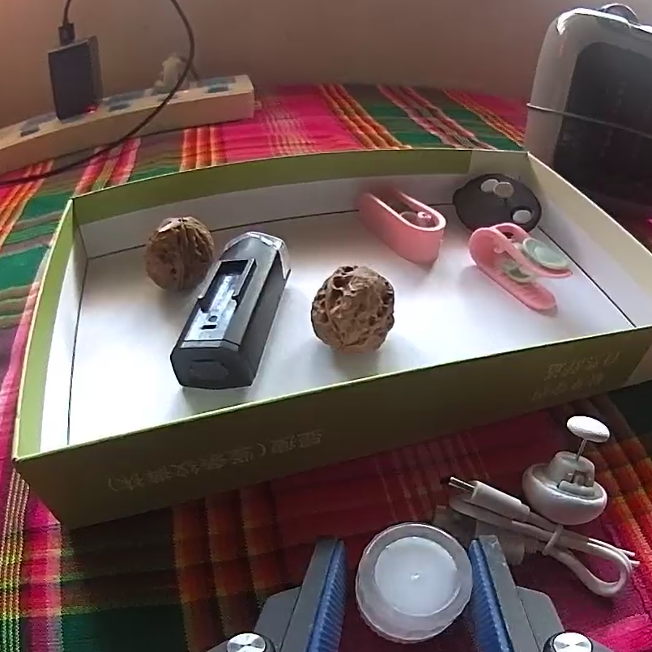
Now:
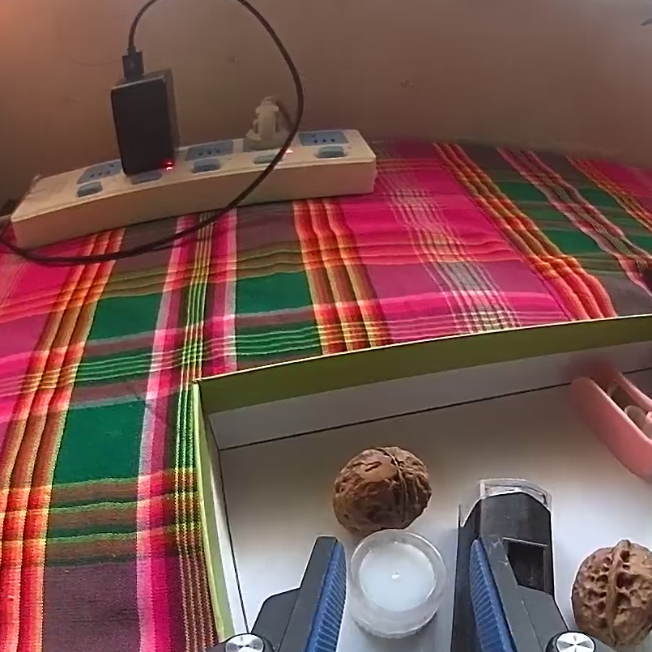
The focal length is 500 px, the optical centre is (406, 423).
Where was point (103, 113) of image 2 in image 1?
[41, 74]
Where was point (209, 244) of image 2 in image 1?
[115, 160]
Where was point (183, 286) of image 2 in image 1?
[90, 184]
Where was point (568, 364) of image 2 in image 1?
[359, 188]
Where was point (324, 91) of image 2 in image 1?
[224, 48]
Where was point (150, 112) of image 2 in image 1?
[77, 68]
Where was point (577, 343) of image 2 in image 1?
[367, 170]
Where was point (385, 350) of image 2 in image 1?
[197, 171]
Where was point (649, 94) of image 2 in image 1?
[524, 32]
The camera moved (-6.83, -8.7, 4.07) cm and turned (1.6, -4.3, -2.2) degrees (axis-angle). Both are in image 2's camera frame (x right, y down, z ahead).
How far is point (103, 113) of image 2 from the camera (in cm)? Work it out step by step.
Same point in image 1: (41, 74)
Lens distortion: too large to triangulate
Estimated depth: about 29.4 cm
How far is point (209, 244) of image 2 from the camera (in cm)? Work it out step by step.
Same point in image 1: (115, 160)
Lens distortion: too large to triangulate
Estimated depth: about 26.0 cm
